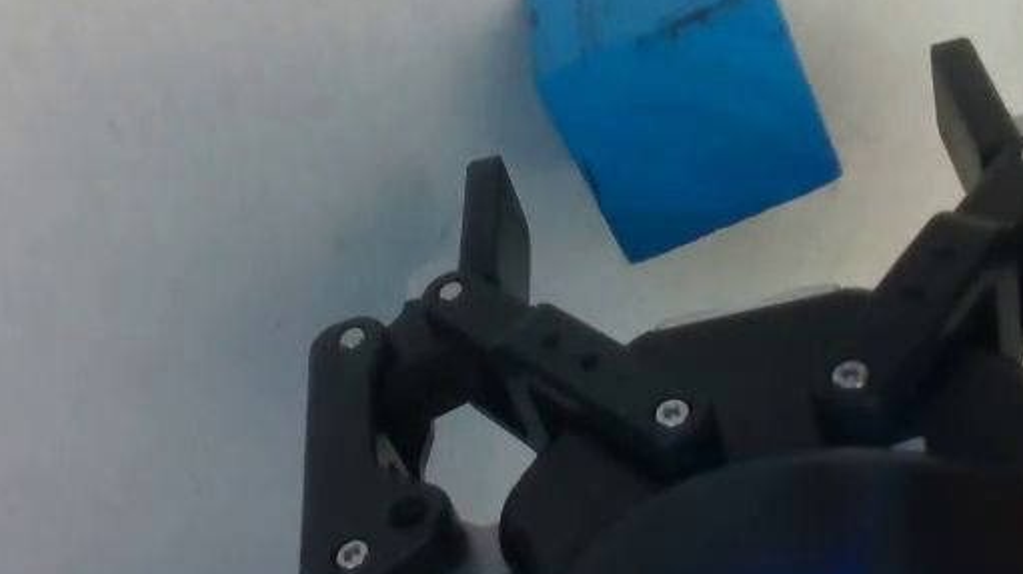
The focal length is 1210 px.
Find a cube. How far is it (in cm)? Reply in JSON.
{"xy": [685, 75], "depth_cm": 23.3}
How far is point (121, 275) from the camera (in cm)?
31.6
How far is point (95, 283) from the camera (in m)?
0.317
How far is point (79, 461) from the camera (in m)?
0.352
